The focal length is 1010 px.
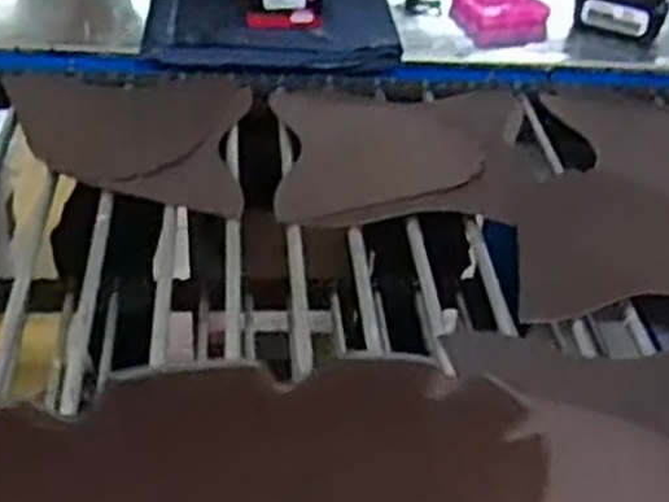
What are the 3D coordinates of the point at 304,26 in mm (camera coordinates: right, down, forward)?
(-36, -267, 1206)

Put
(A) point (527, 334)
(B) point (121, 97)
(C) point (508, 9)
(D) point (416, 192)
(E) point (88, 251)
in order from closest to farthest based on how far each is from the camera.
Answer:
(A) point (527, 334) → (E) point (88, 251) → (D) point (416, 192) → (B) point (121, 97) → (C) point (508, 9)

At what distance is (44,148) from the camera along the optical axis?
39.04 inches

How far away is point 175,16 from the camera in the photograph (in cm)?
122.0

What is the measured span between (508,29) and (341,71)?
0.774 ft

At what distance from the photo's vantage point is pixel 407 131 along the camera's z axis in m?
1.048

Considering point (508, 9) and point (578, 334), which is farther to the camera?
point (508, 9)

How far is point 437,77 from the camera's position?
117.0 cm

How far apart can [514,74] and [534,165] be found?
0.636 ft

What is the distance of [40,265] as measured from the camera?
2.850 ft

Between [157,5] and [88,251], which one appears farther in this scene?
[157,5]

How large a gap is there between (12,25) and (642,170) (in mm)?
715

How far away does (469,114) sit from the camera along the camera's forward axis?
3.584ft

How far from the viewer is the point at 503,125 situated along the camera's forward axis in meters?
1.081

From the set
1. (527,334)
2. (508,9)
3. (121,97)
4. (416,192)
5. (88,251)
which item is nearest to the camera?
(527,334)

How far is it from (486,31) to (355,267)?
0.484 metres

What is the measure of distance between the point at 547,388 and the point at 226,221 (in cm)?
34.0

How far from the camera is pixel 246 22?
47.37 inches

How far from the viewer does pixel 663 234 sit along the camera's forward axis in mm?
951

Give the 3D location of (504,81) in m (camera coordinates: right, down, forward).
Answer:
(0.198, -0.197, 1.167)

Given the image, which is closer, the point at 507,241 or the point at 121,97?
the point at 507,241

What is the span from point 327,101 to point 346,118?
0.057 m

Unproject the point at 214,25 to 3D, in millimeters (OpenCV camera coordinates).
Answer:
(-140, -265, 1192)
